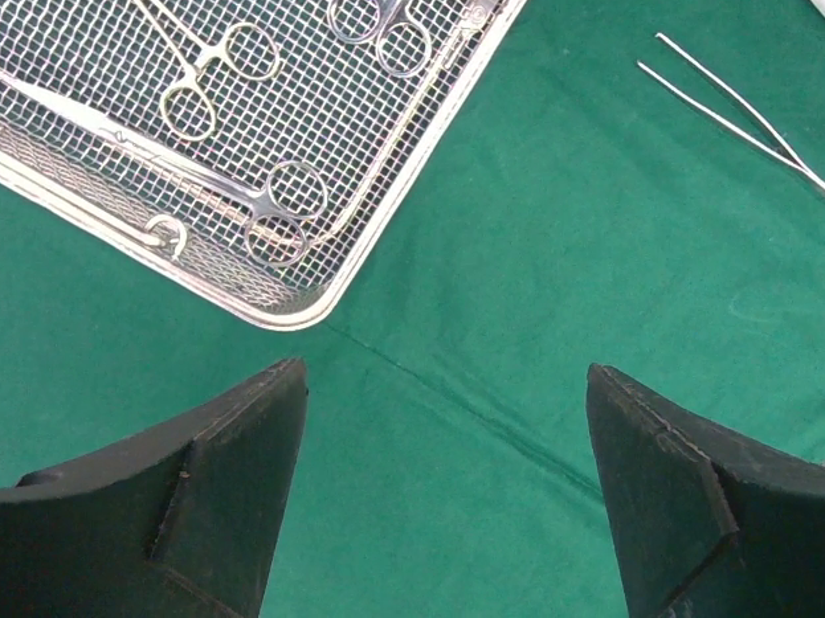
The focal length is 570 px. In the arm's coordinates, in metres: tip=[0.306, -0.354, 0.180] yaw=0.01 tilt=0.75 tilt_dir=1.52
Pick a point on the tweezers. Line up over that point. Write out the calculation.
Tweezers: at (787, 155)
Going straight down, the gripper lands at: (431, 299)
Gap right in the picture ~ 0.191 m
Gap up in the picture ~ 0.078 m
Picture right, in the arm's axes = (cos(yaw), sin(yaw)) = (cos(0.01), sin(0.01)) = (1.000, 0.010)
Picture up, in the arm's axes = (-sin(yaw), cos(yaw)) = (-0.010, 1.000)
Move = gap right * picture right + gap up * picture up = 0.191 * (1.000, 0.010) + 0.078 * (-0.010, 1.000) = (0.190, 0.080) m
Target = tip + move = (0.306, -0.354) + (0.190, 0.080) = (0.496, -0.274) m
Distance to move = sqrt(0.190**2 + 0.080**2) = 0.206 m
Lined up before moving (within 0.02 m)? 0.206 >= 0.02, so no
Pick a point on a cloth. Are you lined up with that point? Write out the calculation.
Cloth: at (604, 237)
Going straight down, the gripper lands at: (431, 299)
Gap right in the picture ~ 0.092 m
Gap up in the picture ~ 0.033 m
Picture right, in the arm's axes = (cos(yaw), sin(yaw)) = (cos(0.01), sin(0.01)) = (1.000, 0.010)
Picture up, in the arm's axes = (-sin(yaw), cos(yaw)) = (-0.010, 1.000)
Move = gap right * picture right + gap up * picture up = 0.092 * (1.000, 0.010) + 0.033 * (-0.010, 1.000) = (0.092, 0.034) m
Target = tip + move = (0.306, -0.354) + (0.092, 0.034) = (0.398, -0.320) m
Distance to move = sqrt(0.092**2 + 0.034**2) = 0.098 m
Lined up (within 0.02 m)? 0.098 >= 0.02, so no
